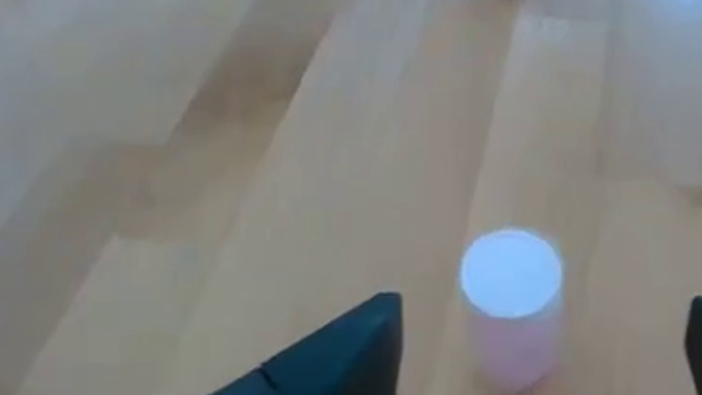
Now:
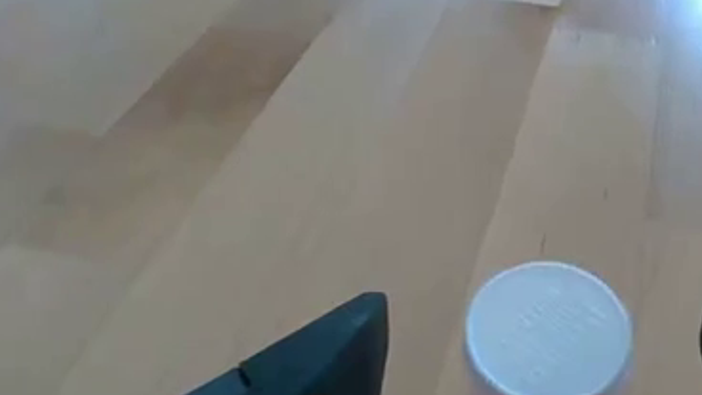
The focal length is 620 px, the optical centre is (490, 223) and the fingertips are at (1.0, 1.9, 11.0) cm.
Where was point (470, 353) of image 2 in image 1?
[465, 296]
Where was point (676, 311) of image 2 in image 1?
[614, 250]
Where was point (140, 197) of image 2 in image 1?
[205, 191]
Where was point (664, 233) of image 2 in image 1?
[607, 184]
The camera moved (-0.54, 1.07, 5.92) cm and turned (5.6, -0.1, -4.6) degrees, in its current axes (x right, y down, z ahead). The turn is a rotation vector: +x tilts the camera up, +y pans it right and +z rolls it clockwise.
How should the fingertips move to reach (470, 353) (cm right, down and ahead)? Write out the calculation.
Same point in image 1: (465, 296)
Lens distortion: small, but the point shifts too little to triangulate reliably
Depth by eye ≈ 9.6 cm
Right of the camera = (x - centre x) × depth / focal length = (470 - 490) × 9.6 / 620 = -0.3 cm
Down from the camera = (y - centre y) × depth / focal length = (353 - 223) × 9.6 / 620 = 2.0 cm
Offset = (right, down, depth) - fingertips = (-0.3, 2.0, 9.6) - (1.0, 1.9, 11.0) = (-1.3, 0.1, -1.4) cm
Is that point where the fingertips would close? yes
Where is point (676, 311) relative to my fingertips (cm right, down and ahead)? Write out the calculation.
Same point in image 1: (614, 250)
Lens distortion: small
With the camera's turn undone = (614, 250) rotated by (-5.6, 0.1, 4.6) degrees = (611, 321)
Disparity in x = 611 - 676 = -65 px
Pixels from centre = 611 - 490 = 121 px
Depth = (focal length × move right - pixels from centre × move ahead) / disparity = (620 × (-0.54) - 121 × 5.92) / (-65) = (-334.8 - 716.32) / (-65) = -1051.12 / (-65) = 16.2 cm
Right of the camera = (x - centre x) × depth / focal length = (676 - 490) × 16.2 / 620 = 4.9 cm
Down from the camera = (y - centre y) × depth / focal length = (311 - 223) × 16.2 / 620 = 2.3 cm
Offset = (right, down, depth) - fingertips = (4.9, 2.3, 16.2) - (1.0, 1.9, 11.0) = (3.9, 0.4, 5.2) cm
Is that point where the fingertips would close? no
